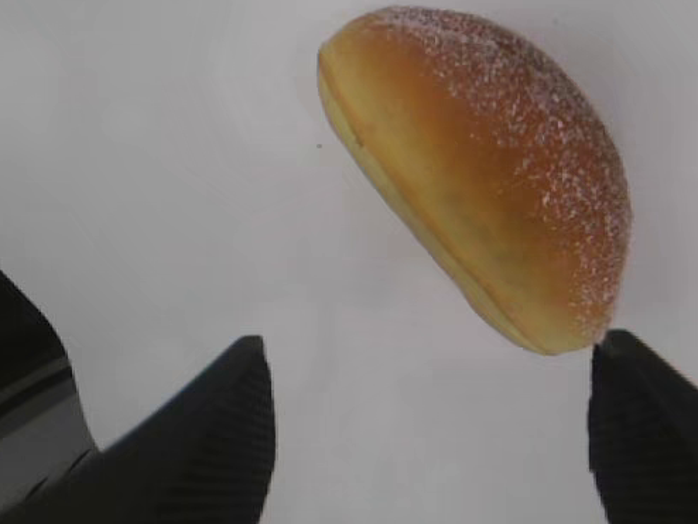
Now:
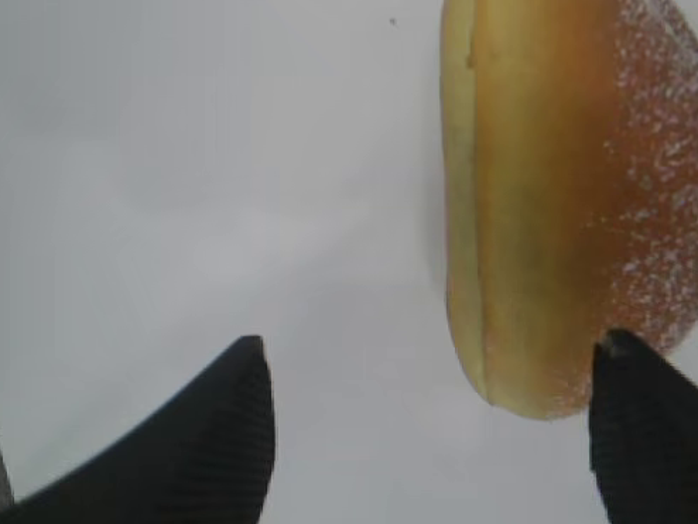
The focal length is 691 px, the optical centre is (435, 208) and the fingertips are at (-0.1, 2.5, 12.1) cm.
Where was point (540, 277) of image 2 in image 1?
[499, 244]
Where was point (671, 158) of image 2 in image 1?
[516, 116]
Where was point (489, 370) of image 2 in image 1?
[523, 330]
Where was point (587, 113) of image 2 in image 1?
[448, 125]
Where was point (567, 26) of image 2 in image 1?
[399, 82]
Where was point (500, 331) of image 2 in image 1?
[507, 298]
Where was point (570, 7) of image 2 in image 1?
[393, 70]
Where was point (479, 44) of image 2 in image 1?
[357, 127]
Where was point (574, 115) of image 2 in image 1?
[439, 132]
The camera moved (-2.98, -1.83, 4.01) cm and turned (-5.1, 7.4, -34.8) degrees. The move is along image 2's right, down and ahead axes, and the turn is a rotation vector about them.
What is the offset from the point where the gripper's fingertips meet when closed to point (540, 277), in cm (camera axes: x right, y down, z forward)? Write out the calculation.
In image 1: (499, 244)
Lens distortion: small
Without the rotation = (499, 244) rotated by (5.1, -7.4, 34.8) degrees = (401, 190)
Shift in x = 401 - 540 = -139 px
Pixels from centre = 401 - 435 = -34 px
Depth = (focal length * move right - pixels from centre * move ahead) / shift = (691 * (-2.98) - (-34) * 4.01) / (-139) = (-2059.18 - (-136.34)) / (-139) = -1922.84 / (-139) = 13.8 cm
Right of the camera = (x - centre x) * depth / focal length = (540 - 435) * 13.8 / 691 = 2.1 cm
Down from the camera = (y - centre y) * depth / focal length = (277 - 208) * 13.8 / 691 = 1.4 cm
Offset = (right, down, depth) - fingertips = (2.1, 1.4, 13.8) - (-0.1, 2.5, 12.1) = (2.2, -1.1, 1.7) cm
Between the fingers? no
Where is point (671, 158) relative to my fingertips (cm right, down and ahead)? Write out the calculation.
In image 1: (516, 116)
Lens distortion: small
Without the rotation = (516, 116) rotated by (5.1, -7.4, 34.8) degrees = (488, 94)
Shift in x = 488 - 671 = -183 px
Pixels from centre = 488 - 435 = 53 px
Depth = (focal length * move right - pixels from centre * move ahead) / shift = (691 * (-2.98) - 53 * 4.01) / (-183) = (-2059.18 - 212.53) / (-183) = -2271.71 / (-183) = 12.4 cm
Right of the camera = (x - centre x) * depth / focal length = (671 - 435) * 12.4 / 691 = 4.2 cm
Down from the camera = (y - centre y) * depth / focal length = (158 - 208) * 12.4 / 691 = -0.9 cm
Offset = (right, down, depth) - fingertips = (4.2, -0.9, 12.4) - (-0.1, 2.5, 12.1) = (4.3, -3.4, 0.3) cm
Between the fingers? no
